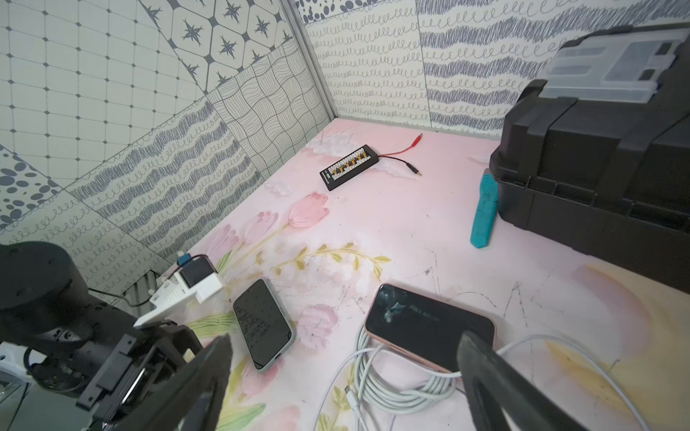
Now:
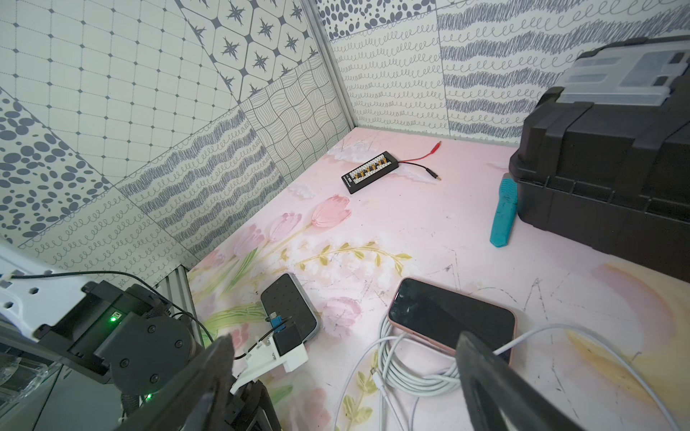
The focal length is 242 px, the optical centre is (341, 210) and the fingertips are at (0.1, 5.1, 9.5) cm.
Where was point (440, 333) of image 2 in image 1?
[418, 344]
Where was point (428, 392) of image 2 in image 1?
[406, 409]
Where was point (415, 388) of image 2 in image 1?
[393, 404]
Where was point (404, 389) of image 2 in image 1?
[381, 406]
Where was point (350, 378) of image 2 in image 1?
[326, 394]
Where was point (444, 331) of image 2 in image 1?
[422, 342]
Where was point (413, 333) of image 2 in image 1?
[390, 344]
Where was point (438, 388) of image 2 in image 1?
[415, 404]
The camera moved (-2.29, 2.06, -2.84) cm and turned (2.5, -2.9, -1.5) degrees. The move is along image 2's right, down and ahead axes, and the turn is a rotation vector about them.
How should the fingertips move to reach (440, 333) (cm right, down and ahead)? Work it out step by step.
Match in image 1: (418, 344)
Lens distortion: small
With the camera's turn undone = (418, 344) rotated by (-2.5, 2.9, 1.5) degrees = (430, 363)
Parallax in y = 363 - 333 = 30 px
Pixels from centre = 363 - 210 = 153 px
Depth = (focal length * move down - pixels from centre * move ahead) / parallax = (242 * 2.06 - 153 * (-2.84)) / 30 = (498.52 - (-434.52)) / 30 = 933.04 / 30 = 31.1 cm
Right of the camera ≈ 12.7 cm
Down from the camera ≈ 14.8 cm
From the fingertips = (right, down, depth) - fingertips = (12.7, 14.8, 31.1) - (0.1, 5.1, 9.5) = (12.6, 9.7, 21.6) cm
If I closed now, would that point be between the fingertips? no
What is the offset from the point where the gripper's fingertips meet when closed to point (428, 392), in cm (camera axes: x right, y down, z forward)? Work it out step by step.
Match in image 1: (406, 409)
Lens distortion: small
With the camera's turn undone = (406, 409) rotated by (-2.5, 2.9, 1.5) degrees = (416, 432)
Parallax in y = 432 - 392 = 40 px
Pixels from centre = 432 - 210 = 222 px
Depth = (focal length * move down - pixels from centre * move ahead) / parallax = (242 * 2.06 - 222 * (-2.84)) / 40 = (498.52 - (-630.48)) / 40 = 1129 / 40 = 28.2 cm
Right of the camera ≈ 10.2 cm
Down from the camera ≈ 19.8 cm
From the fingertips = (right, down, depth) - fingertips = (10.2, 19.8, 28.2) - (0.1, 5.1, 9.5) = (10.1, 14.7, 18.7) cm
If I closed now, would that point be between the fingertips? no
